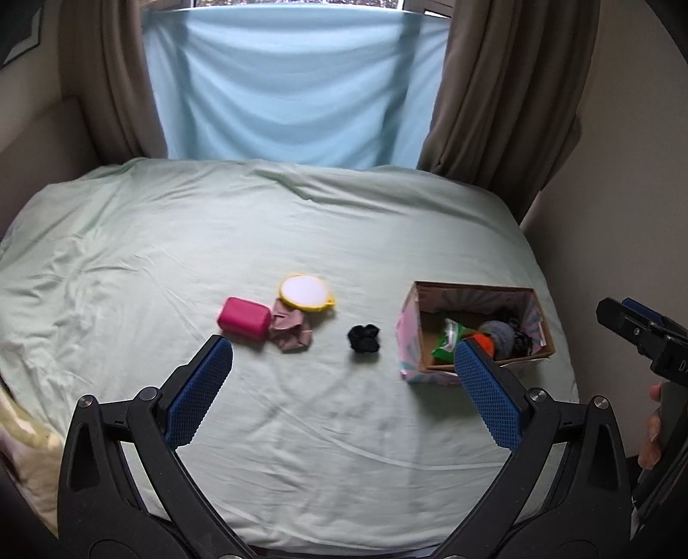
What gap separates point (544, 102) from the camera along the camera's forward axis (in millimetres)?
620

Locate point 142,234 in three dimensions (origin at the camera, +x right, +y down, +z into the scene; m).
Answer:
(-0.596, -0.099, 0.608)

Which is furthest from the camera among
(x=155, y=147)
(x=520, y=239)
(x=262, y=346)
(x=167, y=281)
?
(x=155, y=147)

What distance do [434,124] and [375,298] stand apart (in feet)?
2.127

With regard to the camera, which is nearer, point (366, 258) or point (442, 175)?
point (366, 258)

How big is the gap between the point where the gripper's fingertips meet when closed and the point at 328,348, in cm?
38.4

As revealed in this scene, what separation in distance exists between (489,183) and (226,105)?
1.142 m

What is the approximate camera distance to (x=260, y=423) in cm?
38.3

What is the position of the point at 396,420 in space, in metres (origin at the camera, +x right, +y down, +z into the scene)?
(0.091, 0.271, 0.412)

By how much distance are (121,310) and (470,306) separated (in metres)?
0.811

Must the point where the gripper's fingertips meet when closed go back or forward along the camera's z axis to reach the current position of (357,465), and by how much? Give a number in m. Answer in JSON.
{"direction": "forward", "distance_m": 0.222}

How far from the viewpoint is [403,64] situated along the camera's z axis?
2.513 ft

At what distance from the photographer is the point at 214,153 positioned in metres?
1.048

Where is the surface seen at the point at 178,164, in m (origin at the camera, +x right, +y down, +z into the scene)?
(-0.642, -0.400, 0.819)

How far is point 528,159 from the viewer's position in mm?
809

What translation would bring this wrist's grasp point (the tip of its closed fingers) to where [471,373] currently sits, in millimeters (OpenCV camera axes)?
(53, 8, -36)

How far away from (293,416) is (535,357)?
0.476 meters

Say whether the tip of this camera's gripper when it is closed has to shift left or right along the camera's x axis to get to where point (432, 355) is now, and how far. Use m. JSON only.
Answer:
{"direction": "right", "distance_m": 0.169}

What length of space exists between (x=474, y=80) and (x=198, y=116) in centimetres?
109.7

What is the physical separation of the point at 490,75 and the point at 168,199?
43.55 inches

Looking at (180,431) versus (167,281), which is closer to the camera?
(180,431)

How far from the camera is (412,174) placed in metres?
0.844

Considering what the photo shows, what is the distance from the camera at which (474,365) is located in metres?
0.094

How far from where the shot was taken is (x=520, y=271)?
0.680 meters

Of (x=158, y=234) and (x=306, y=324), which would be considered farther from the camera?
(x=158, y=234)

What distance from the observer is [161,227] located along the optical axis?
0.635 m

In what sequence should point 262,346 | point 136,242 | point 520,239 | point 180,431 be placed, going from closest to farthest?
point 180,431 → point 262,346 → point 136,242 → point 520,239
